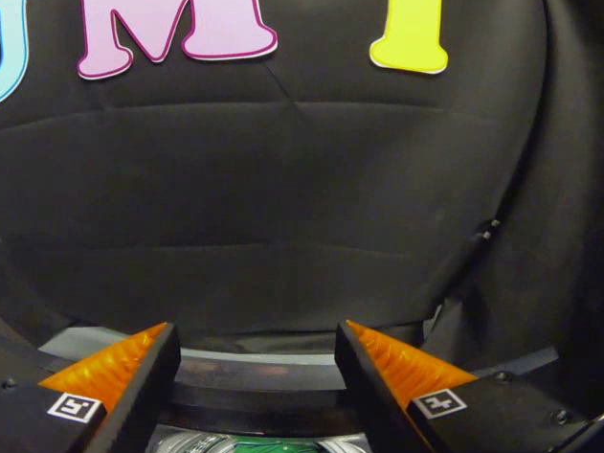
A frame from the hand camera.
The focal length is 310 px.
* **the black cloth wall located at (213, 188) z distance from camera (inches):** 22.6
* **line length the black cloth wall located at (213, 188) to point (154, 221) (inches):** 6.4
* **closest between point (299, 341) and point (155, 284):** point (155, 284)
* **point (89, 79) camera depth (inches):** 15.2
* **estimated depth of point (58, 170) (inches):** 19.1
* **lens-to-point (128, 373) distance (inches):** 3.7
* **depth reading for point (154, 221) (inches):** 23.9
